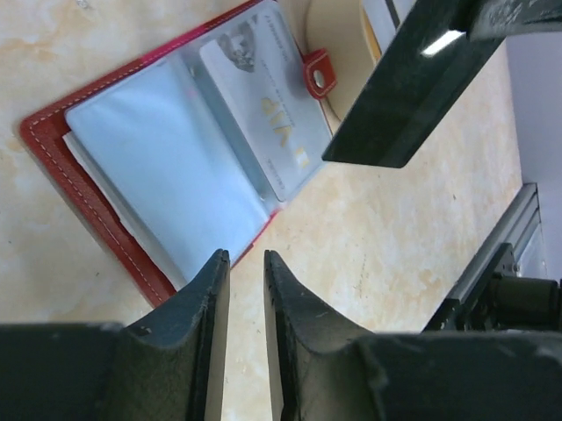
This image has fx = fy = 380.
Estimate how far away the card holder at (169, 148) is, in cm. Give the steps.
Real size ≈ 10.1 cm
Edge pixels: (142, 57), (245, 251)
Size in the image = √((245 − 142)² + (251 − 57)²) = 220 px
Depth = focal length × real size ÷ size in the image = 380 × 10.1 ÷ 220 = 17.4 cm
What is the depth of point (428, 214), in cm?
35.9
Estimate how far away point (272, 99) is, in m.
0.195
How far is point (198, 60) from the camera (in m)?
0.169
